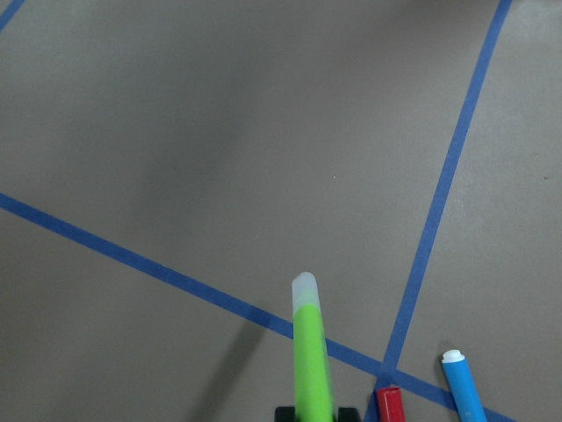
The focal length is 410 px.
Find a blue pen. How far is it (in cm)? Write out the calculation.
Pixel: (455, 365)
Edge pixels: (452, 391), (473, 384)
Apparent size = √((473 - 452)² + (391 - 384)²) = 22 px
True size ≈ 1.5 cm
Depth = focal length · true size / apparent size = 410 · 1.5 / 22 = 28.0 cm
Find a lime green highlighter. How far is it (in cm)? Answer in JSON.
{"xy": [313, 382], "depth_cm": 15.9}
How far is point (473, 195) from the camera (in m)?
0.32
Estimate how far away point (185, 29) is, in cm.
35.0
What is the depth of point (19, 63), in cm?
33.5
